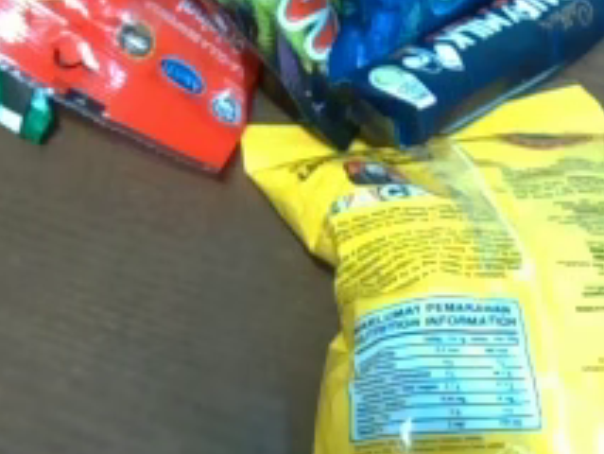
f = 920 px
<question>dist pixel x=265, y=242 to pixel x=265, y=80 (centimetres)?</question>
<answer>6.7</answer>
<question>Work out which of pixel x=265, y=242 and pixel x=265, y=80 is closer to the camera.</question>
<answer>pixel x=265, y=242</answer>
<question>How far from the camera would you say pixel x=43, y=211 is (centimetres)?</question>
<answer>26.3</answer>
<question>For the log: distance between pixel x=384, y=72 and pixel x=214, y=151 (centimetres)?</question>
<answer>5.5</answer>
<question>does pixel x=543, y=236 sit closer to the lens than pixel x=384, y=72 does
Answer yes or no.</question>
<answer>yes</answer>
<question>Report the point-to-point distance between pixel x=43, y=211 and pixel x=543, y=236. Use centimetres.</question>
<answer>13.6</answer>
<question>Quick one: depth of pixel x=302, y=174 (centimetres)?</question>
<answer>26.8</answer>
